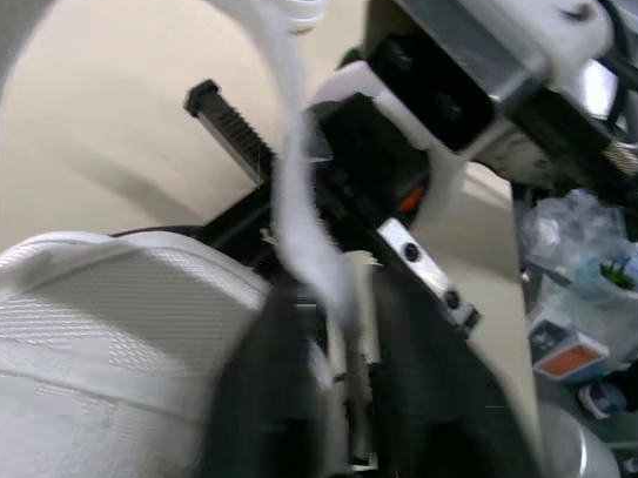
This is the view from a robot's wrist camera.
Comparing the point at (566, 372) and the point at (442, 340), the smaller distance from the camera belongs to the point at (442, 340).
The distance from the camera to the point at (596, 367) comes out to 113.2 centimetres.
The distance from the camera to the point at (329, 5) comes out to 36.5 centimetres.
